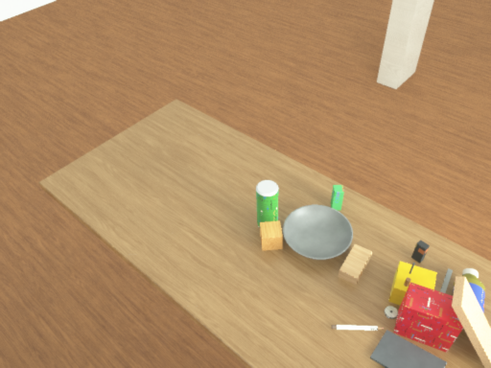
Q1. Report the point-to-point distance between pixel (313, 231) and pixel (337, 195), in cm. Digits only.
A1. 10.9

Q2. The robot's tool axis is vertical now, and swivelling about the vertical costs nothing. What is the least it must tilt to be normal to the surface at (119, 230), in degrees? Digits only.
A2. 0

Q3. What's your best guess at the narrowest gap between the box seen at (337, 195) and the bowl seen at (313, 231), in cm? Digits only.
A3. 2.2

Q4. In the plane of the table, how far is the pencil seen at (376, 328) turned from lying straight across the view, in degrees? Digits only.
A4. 3

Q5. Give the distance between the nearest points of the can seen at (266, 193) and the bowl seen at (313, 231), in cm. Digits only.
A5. 2.1

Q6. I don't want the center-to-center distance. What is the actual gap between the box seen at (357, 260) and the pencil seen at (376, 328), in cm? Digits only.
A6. 9.8

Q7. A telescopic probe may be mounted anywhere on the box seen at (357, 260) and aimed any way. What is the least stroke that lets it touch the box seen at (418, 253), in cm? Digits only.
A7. 9.4

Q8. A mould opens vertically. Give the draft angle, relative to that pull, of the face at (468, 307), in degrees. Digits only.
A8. 33

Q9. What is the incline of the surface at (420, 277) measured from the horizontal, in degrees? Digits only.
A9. 0

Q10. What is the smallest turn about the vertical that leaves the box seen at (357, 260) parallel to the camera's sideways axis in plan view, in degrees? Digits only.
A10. 57

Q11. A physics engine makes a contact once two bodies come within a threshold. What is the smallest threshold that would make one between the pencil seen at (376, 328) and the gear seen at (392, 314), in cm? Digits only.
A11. 2.8

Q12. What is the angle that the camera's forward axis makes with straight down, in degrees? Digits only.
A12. 45

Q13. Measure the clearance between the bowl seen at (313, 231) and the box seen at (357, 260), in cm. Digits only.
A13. 0.9

